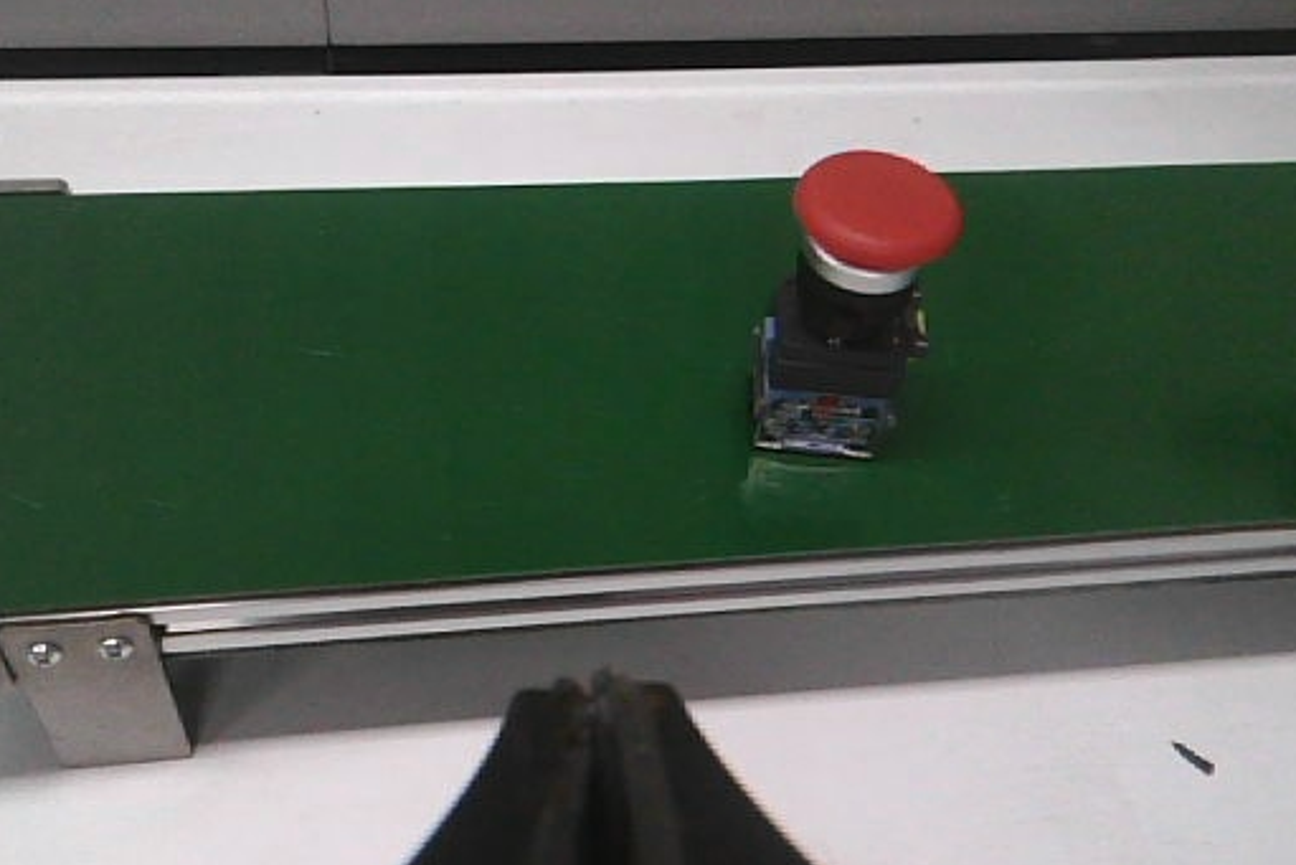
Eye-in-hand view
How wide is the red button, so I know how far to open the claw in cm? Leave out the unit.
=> 3.8
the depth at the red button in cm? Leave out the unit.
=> 28.6
